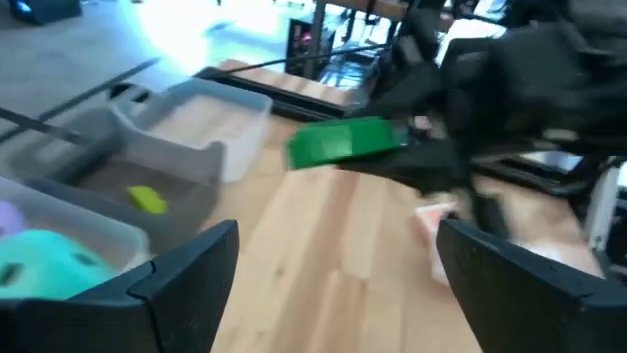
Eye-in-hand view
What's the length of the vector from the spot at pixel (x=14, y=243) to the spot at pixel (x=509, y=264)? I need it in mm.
319 millimetres or so.

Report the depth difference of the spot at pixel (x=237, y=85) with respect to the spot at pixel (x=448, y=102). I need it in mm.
Something like 463 millimetres.

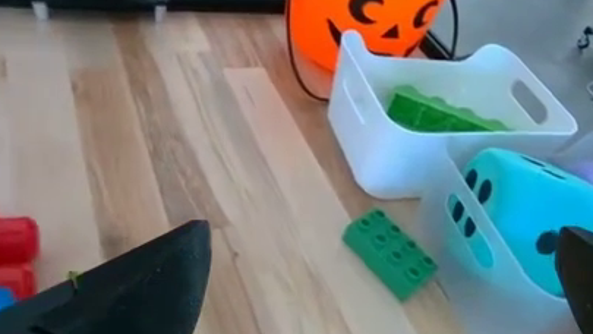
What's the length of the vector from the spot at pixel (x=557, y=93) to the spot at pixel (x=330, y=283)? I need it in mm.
2633 millimetres or so.

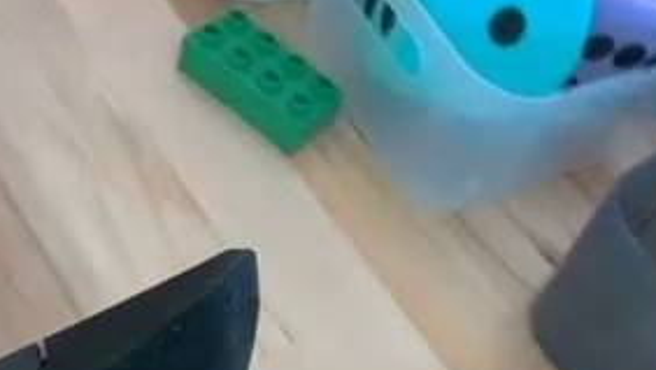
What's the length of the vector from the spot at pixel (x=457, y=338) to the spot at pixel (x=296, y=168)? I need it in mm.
96 millimetres or so.

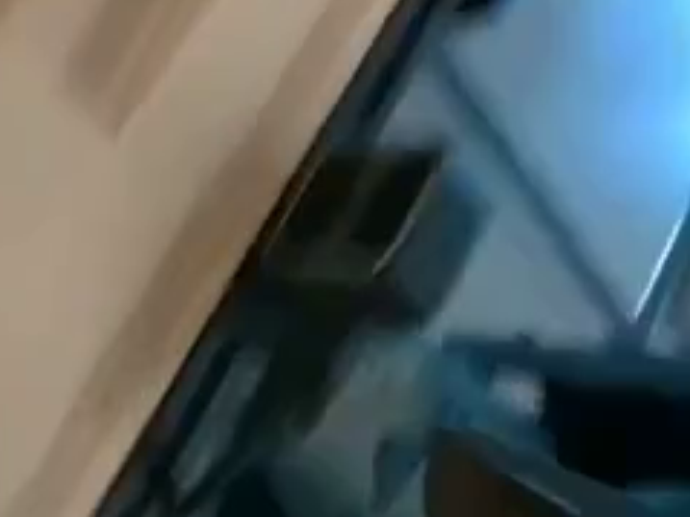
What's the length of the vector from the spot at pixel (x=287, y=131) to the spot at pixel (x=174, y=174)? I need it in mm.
44 millimetres or so.

